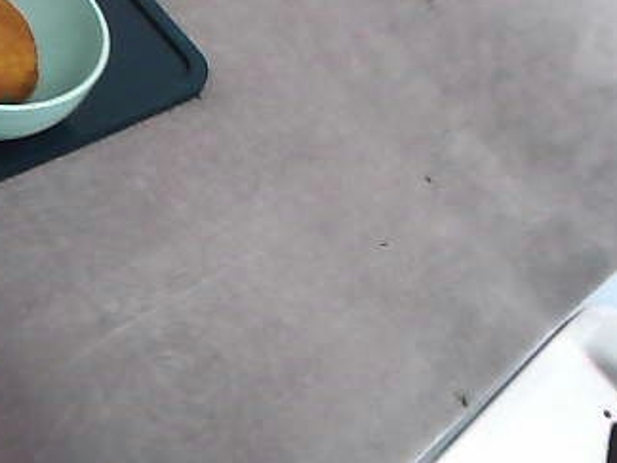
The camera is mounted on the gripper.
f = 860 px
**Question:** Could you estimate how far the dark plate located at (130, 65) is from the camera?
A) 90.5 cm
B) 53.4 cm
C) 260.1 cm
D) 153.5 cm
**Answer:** B

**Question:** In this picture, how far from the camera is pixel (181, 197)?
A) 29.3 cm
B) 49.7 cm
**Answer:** B

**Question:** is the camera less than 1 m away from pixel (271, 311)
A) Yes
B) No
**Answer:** A

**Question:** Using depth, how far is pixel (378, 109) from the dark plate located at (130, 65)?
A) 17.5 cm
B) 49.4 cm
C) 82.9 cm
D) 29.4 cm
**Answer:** A

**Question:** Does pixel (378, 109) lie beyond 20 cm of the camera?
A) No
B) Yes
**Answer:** B

